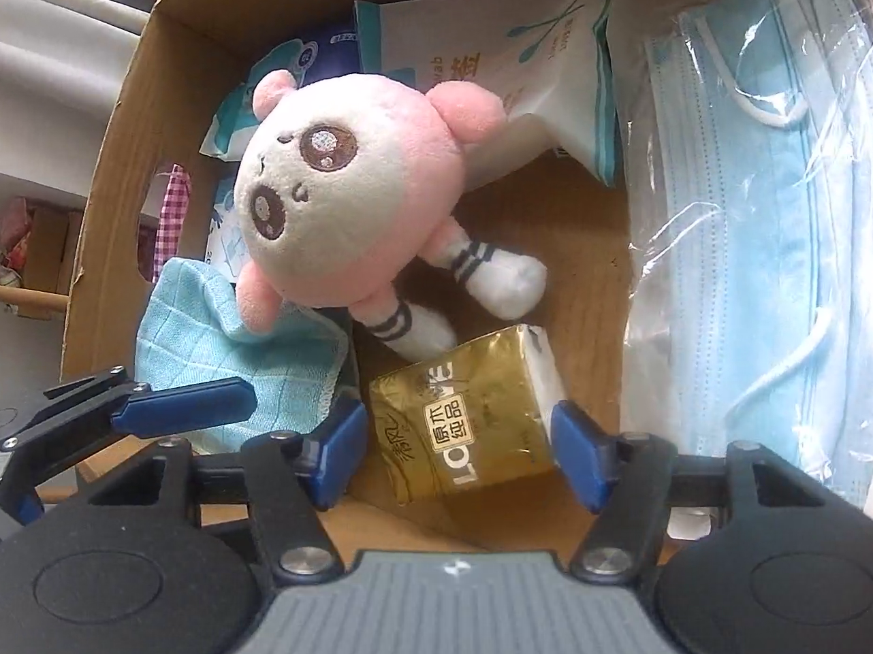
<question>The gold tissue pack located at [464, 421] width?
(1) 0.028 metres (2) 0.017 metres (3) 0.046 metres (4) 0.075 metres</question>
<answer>3</answer>
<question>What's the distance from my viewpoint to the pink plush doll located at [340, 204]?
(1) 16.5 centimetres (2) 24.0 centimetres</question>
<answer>1</answer>
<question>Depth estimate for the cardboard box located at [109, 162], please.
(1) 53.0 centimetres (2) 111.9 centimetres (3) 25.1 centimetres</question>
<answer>3</answer>
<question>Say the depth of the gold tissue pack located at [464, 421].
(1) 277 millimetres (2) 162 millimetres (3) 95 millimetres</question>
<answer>2</answer>
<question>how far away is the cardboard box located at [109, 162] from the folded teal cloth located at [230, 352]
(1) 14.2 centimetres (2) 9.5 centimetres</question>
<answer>1</answer>
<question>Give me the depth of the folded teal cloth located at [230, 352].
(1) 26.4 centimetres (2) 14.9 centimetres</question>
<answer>1</answer>
